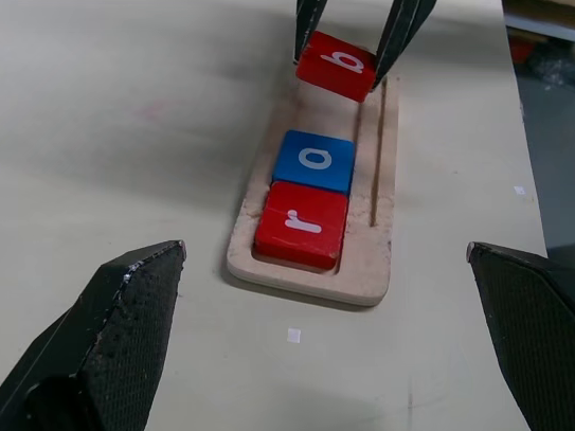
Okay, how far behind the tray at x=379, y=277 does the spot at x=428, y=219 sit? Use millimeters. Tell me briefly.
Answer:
The spot at x=428, y=219 is farther by 32 mm.
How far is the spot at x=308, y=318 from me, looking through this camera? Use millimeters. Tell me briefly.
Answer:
Approximately 141 mm.
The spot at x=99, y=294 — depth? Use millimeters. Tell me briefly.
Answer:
69 mm, roughly.
